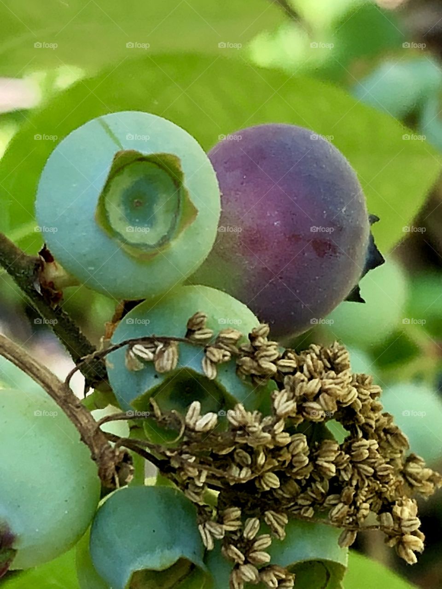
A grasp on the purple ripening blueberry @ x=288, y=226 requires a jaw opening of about 0.6 inches.
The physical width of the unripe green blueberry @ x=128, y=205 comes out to 0.4 inches.
